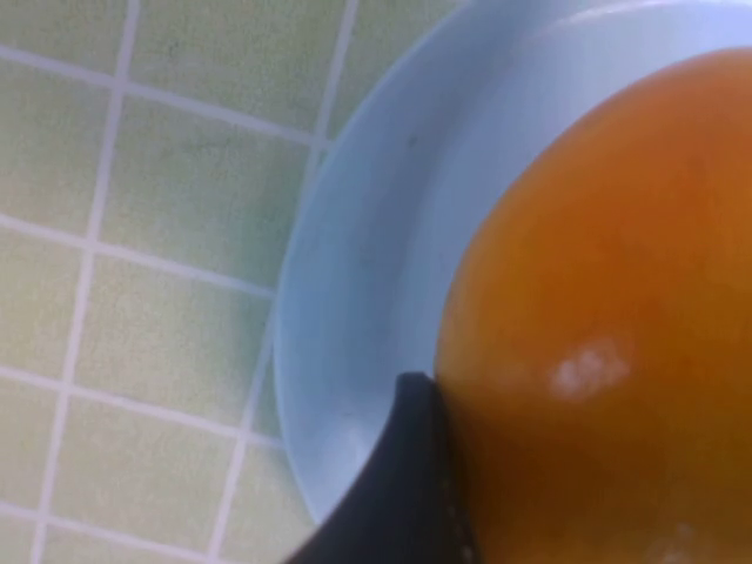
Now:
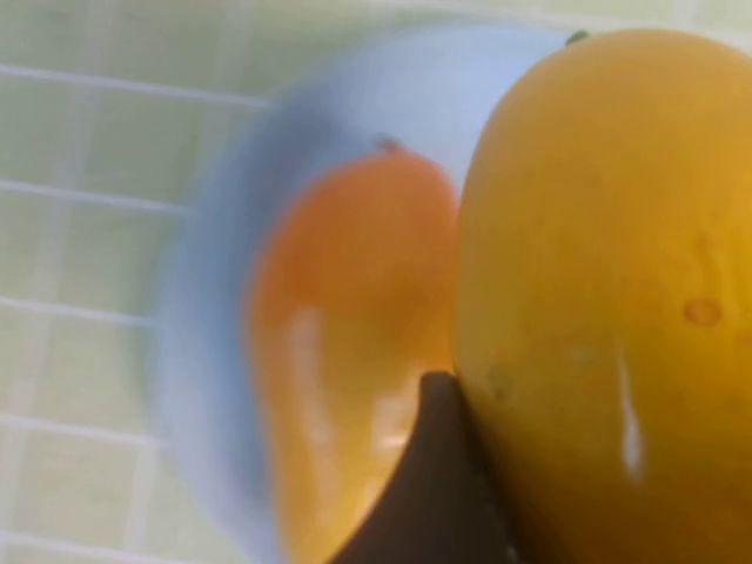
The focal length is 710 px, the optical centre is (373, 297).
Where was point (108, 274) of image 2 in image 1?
[169, 185]
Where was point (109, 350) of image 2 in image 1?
[166, 291]
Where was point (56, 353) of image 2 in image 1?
[91, 285]
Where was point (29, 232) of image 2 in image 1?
[54, 108]
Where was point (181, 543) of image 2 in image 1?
[246, 537]
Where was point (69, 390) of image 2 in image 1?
[108, 337]
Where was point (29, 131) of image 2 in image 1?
out of view
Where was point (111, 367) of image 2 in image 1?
[166, 313]
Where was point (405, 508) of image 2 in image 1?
on the gripper
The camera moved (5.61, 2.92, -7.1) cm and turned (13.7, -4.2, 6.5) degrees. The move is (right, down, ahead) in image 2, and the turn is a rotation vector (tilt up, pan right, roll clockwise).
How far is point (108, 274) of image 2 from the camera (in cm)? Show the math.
Match in image 1: (169, 185)
Lens distortion: small
Corrected for the turn = (169, 185) rotated by (-13.7, 4.2, -6.5) degrees = (224, 376)
Shift in x = 224 - 108 = 116 px
Pixels from centre = 224 - 373 = -149 px
Depth = (focal length * move right - pixels from centre * move ahead) / shift = (710 * 5.61 - (-149) * (-7.1)) / 116 = (3983.1 - 1057.9) / 116 = 2925.2 / 116 = 25.2 cm
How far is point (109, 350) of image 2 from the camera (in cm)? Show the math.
Match in image 1: (166, 291)
Lens distortion: small
Corrected for the turn = (166, 291) rotated by (-13.7, 4.2, -6.5) degrees = (226, 483)
Shift in y = 483 - 350 = 133 px
Pixels from centre = 483 - 297 = 186 px
Depth = (focal length * move down - pixels from centre * move ahead) / shift = (710 * 2.92 - 186 * (-7.1)) / 133 = (2073.2 - (-1320.6)) / 133 = 3393.8 / 133 = 25.5 cm
